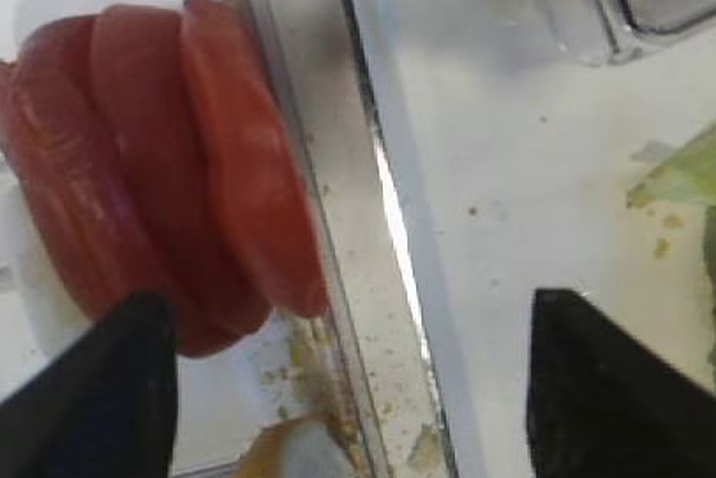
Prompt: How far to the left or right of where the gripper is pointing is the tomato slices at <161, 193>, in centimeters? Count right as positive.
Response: -3.6

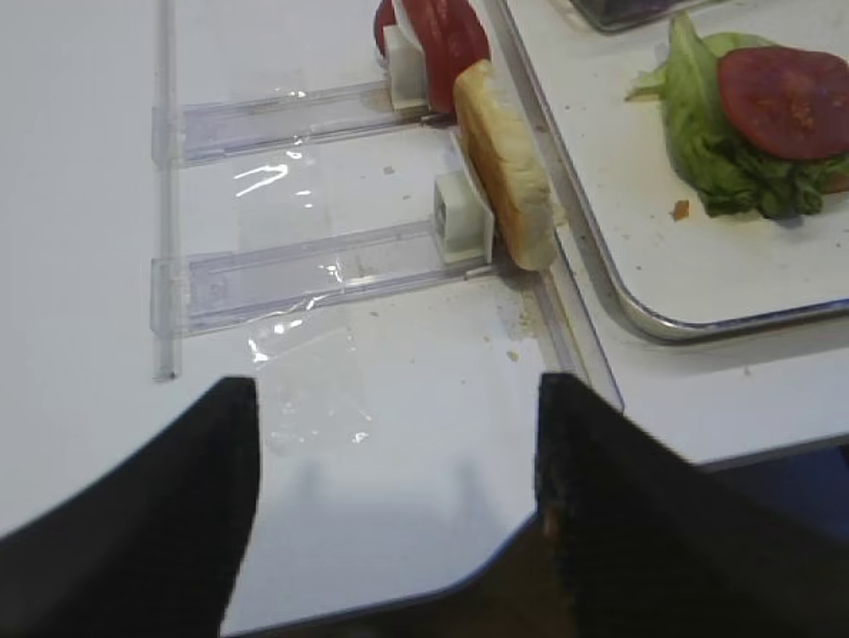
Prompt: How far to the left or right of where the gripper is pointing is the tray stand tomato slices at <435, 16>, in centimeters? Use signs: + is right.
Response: 2.2

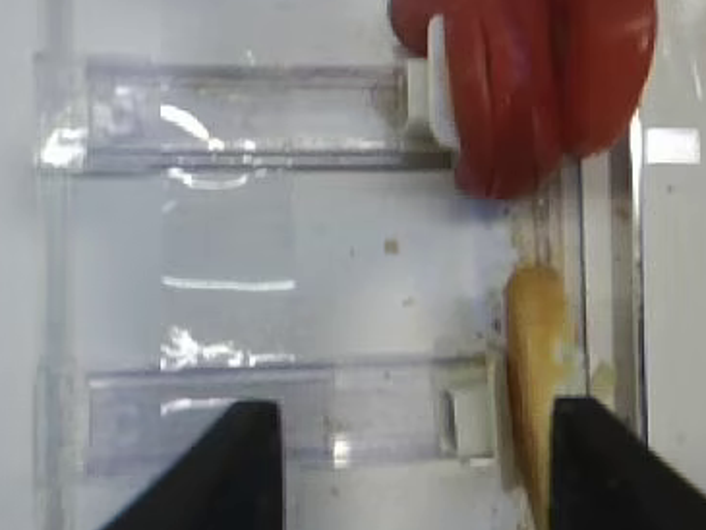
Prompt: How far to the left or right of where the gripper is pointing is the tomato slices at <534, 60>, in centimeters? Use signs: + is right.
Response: 3.8

